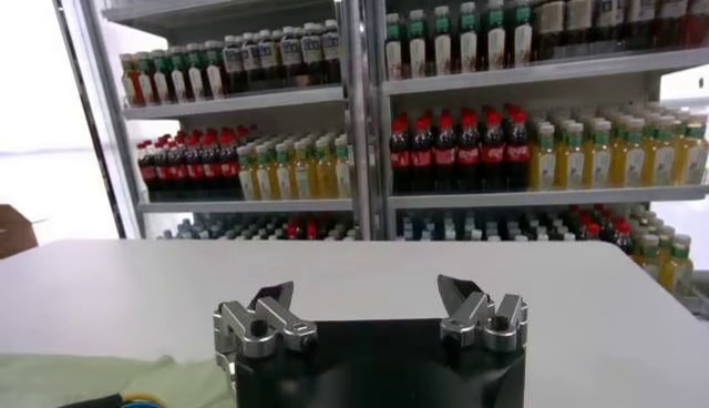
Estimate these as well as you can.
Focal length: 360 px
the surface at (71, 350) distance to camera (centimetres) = 44.0
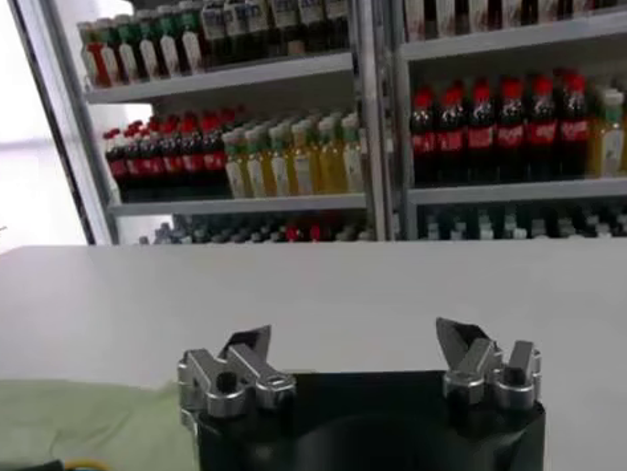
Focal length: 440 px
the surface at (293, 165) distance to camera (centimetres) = 123.3
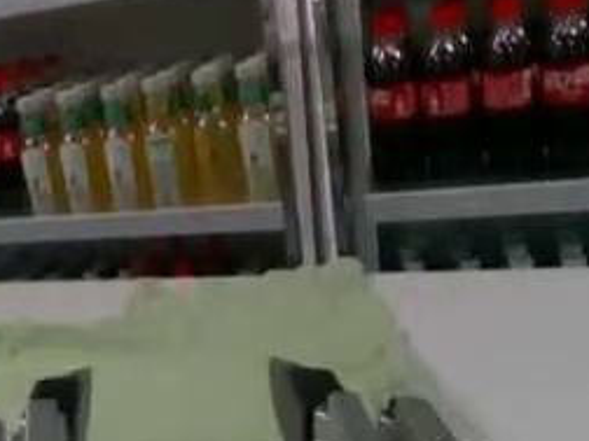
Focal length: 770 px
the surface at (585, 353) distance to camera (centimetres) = 41.7
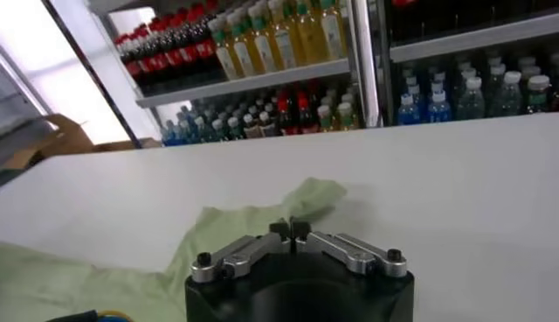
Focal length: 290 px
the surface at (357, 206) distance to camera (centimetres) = 24.9
